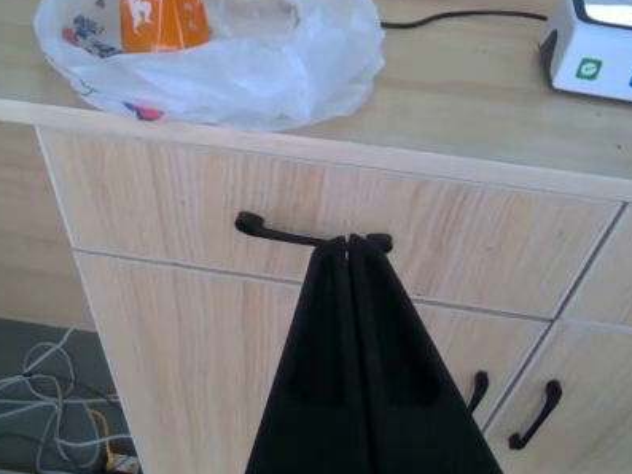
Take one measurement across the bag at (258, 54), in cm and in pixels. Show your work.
True size ≈ 22.8 cm
Edge pixels: (45, 54), (381, 54)
Size in the image = 381 − 45 = 336 px
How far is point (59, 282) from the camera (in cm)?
127.1
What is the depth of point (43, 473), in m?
1.16
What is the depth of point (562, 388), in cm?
55.5
